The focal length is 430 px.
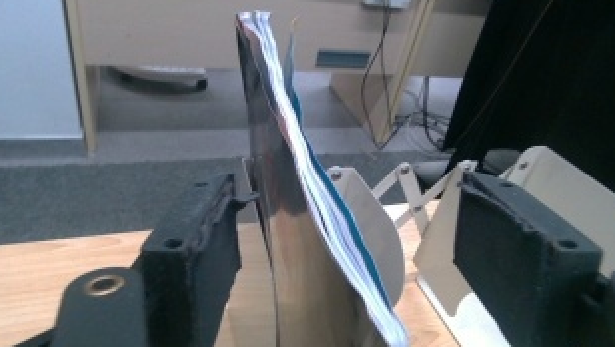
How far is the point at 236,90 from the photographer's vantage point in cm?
213.9

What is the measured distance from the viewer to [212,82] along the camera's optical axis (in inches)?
84.91

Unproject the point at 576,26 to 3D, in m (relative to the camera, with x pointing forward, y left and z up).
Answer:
(1.380, -0.852, 0.466)

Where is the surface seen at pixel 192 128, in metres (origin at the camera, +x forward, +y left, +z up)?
(1.799, 0.479, 0.187)

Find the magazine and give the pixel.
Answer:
(302,240)

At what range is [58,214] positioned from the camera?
1301 millimetres

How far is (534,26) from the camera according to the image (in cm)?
135.8

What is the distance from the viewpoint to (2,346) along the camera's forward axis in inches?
13.15

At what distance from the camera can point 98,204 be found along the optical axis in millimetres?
1360

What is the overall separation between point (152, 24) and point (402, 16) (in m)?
0.882

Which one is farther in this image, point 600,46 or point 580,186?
point 600,46

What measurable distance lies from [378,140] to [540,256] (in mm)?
1920

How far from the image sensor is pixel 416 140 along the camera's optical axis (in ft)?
6.746

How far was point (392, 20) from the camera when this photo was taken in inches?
63.28

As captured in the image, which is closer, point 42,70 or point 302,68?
point 42,70

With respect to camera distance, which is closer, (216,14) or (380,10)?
(216,14)

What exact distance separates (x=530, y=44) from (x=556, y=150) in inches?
16.28

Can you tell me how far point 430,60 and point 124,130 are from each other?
126.3 centimetres
